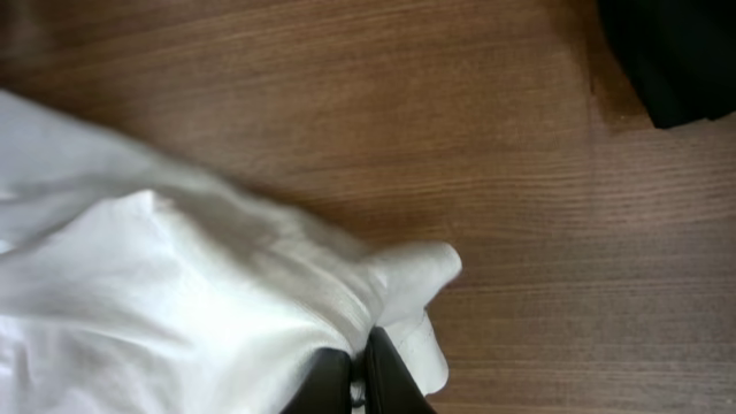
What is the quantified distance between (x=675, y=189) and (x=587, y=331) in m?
0.086

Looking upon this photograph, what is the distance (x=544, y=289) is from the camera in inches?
7.84

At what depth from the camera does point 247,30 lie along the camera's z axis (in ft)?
0.716

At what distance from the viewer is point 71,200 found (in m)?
0.229

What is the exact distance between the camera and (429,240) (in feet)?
0.679

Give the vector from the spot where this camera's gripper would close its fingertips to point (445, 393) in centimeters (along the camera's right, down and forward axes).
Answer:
(4.6, 7.0, 11.3)

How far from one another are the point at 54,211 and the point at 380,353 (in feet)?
0.831

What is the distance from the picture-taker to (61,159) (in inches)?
9.12

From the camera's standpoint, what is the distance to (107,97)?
0.232 m

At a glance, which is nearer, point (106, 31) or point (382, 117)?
point (382, 117)

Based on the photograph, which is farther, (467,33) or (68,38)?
(68,38)

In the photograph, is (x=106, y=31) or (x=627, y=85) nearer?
(x=627, y=85)

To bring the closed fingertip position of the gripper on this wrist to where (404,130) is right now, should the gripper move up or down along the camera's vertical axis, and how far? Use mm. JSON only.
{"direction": "up", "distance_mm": 77}

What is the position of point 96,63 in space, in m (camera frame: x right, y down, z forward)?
(-0.169, -0.090, 0.233)

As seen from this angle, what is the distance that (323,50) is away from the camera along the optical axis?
0.212m

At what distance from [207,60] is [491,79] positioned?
16.5 centimetres

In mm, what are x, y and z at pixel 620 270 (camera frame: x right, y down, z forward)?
(134, 34, 194)

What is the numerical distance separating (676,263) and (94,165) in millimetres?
334

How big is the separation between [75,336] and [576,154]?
30.7 centimetres

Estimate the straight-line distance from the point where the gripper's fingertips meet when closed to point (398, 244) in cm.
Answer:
11.7

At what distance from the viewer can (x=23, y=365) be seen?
0.230 metres

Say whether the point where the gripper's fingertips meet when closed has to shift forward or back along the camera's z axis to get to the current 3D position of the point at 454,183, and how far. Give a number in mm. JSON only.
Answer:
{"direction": "forward", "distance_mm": 109}

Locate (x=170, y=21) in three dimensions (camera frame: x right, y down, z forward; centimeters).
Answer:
(-11.8, -11.2, 22.5)

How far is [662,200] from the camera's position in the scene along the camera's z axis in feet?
0.623

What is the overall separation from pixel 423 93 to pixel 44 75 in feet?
0.796
